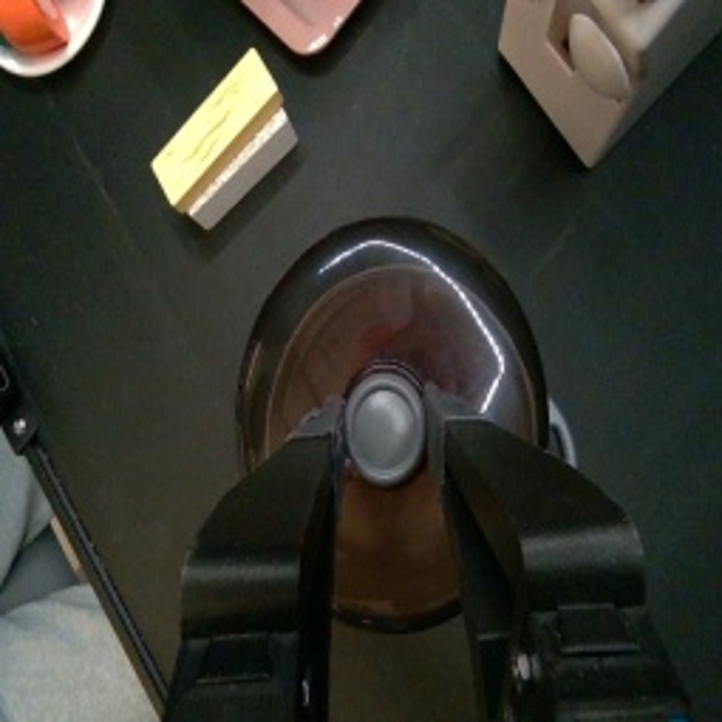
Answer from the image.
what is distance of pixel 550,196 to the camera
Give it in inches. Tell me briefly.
Measured from the camera, pixel 550,196 is 9.5 in away.
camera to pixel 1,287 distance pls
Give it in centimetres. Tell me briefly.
From where the picture was taken, pixel 1,287 is about 29.8 cm away.
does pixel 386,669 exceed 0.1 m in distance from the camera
Yes.
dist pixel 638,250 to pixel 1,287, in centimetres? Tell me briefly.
The direct distance between pixel 638,250 and pixel 1,287 works out to 39.4 cm.
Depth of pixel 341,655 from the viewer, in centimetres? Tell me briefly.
The camera is separated from pixel 341,655 by 24.6 cm.
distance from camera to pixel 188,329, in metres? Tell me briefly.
From where the picture was taken, pixel 188,329 is about 0.271 m away.
